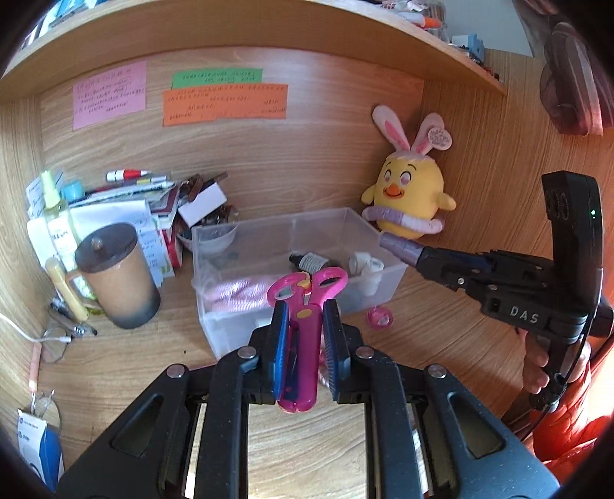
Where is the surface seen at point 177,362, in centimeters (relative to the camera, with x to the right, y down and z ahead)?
(-14.6, 12.9, 21.5)

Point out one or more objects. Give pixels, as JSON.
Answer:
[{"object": "clear plastic bin", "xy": [246, 230]}, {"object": "clear box", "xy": [392, 269]}]

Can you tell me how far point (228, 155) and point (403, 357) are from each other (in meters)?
0.401

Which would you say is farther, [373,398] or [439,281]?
[439,281]

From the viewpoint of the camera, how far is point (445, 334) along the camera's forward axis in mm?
274

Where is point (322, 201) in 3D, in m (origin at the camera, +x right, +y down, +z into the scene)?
(0.033, -0.099, 0.493)

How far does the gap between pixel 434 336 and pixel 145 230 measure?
41.5cm

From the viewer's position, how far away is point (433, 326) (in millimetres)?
286

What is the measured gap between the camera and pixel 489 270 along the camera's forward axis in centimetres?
15.6

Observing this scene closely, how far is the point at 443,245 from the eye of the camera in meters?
0.463

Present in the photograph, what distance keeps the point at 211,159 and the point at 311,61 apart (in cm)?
24.3

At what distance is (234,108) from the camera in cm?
32.1

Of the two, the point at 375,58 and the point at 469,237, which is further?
the point at 469,237

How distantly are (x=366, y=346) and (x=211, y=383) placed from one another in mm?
56

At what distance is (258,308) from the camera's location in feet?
0.674

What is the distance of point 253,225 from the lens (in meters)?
0.337

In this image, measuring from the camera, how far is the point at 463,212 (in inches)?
15.75

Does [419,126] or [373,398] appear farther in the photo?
[419,126]
